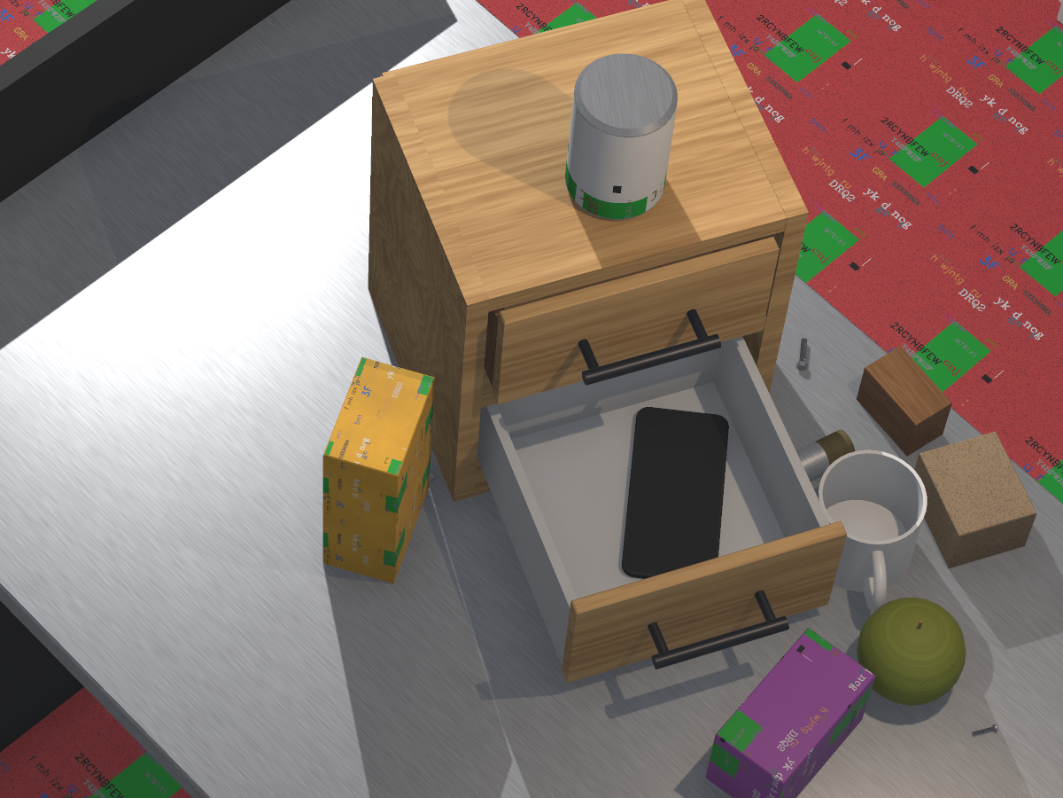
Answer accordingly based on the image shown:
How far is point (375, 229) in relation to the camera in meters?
2.628

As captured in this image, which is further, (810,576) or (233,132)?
(233,132)

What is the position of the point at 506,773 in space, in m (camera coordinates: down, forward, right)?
(0.282, 2.498, -0.019)

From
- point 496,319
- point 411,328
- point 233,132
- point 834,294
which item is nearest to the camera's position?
point 496,319

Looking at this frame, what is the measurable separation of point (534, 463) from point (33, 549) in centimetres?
39.8

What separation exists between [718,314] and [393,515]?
0.944 ft

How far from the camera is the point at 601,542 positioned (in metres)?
2.585

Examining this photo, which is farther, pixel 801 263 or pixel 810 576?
pixel 801 263

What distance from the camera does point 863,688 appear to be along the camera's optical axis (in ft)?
8.095

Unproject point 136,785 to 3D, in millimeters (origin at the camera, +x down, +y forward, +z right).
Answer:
(404, 3468, -413)

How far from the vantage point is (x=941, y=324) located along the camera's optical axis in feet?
12.569

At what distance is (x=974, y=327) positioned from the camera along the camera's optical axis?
12.571ft

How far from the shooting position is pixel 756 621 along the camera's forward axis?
2.548 meters

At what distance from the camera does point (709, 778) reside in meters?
2.500

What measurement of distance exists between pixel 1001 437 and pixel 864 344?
106.9 cm

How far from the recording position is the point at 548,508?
2599 millimetres

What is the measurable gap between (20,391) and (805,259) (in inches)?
56.20
